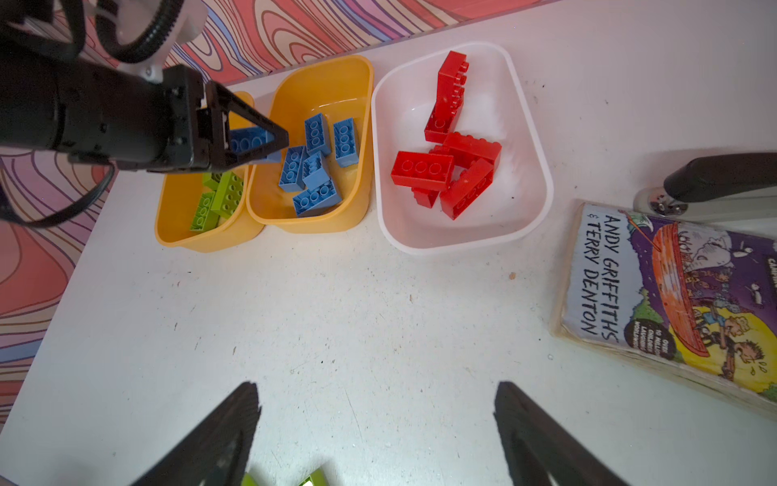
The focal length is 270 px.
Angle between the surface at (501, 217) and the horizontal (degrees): 2 degrees
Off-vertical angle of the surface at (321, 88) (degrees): 11 degrees
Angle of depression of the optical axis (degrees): 64 degrees
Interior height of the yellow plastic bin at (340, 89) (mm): 61 mm
